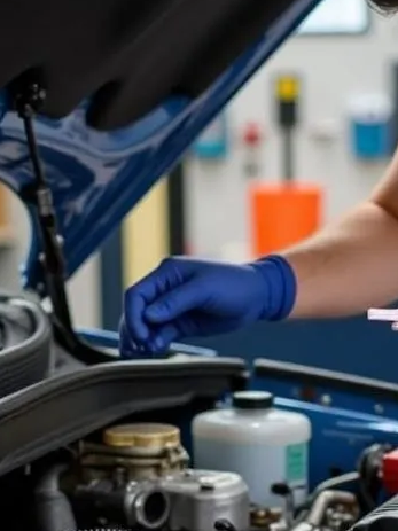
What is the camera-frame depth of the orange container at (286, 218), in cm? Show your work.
Opposite edges: (282, 181), (282, 251)
Real size across the line of sight ≈ 21.7 cm
Size in pixels = 251 - 181 = 70 px
Focal length ≈ 1700 px
Depth = focal length × real size / size in pixels = 1700 × 21.7 / 70 = 527.0 cm
